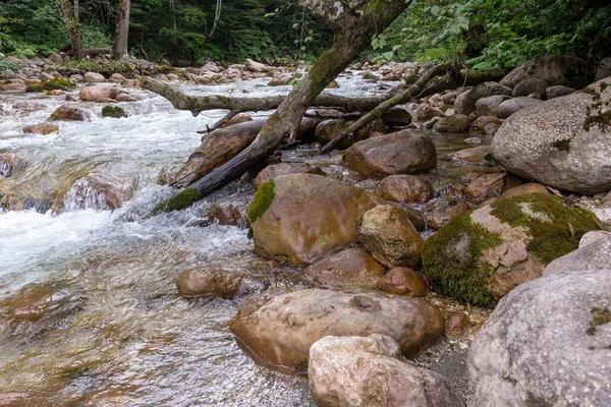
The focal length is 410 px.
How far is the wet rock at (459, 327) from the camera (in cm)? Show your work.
Opposite edges: (457, 311), (457, 339)
Real size: about 19.7 cm
Size in the image = 339 - 311 = 28 px
Depth = focal length * real size / size in the image = 410 * 19.7 / 28 = 288.5 cm
